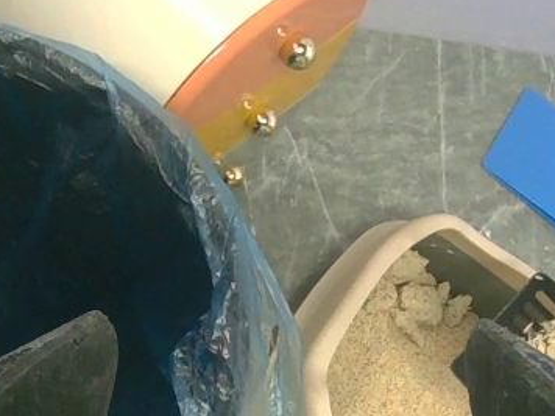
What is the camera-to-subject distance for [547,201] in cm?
73.6

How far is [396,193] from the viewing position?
26.47 inches

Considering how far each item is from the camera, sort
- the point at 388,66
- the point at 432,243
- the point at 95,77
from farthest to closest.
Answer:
the point at 388,66 → the point at 432,243 → the point at 95,77

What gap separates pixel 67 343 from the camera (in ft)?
0.397

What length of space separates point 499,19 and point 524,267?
378 mm

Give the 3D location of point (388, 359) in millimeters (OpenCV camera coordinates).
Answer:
(96, 130, 567)

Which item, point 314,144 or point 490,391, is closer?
point 490,391

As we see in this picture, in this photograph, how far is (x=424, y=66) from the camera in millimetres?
773

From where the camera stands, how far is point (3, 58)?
0.281 meters

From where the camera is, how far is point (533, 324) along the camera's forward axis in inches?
17.30

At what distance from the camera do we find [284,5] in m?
0.373

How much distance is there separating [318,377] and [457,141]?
15.34 inches

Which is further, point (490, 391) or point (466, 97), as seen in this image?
point (466, 97)

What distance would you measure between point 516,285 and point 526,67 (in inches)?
15.37

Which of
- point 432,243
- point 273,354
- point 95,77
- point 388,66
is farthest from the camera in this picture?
point 388,66

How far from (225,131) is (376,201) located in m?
0.245

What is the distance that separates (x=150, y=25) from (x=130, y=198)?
0.111 m

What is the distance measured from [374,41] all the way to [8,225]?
1.721 feet

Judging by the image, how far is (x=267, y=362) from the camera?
0.251 meters

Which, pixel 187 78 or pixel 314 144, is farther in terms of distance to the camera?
pixel 314 144

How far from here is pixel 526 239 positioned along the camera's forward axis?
707mm

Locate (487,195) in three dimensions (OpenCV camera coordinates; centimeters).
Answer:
(22.7, -1.3, 71.5)

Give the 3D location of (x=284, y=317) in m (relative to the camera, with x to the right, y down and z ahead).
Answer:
(0.003, 0.043, 0.265)
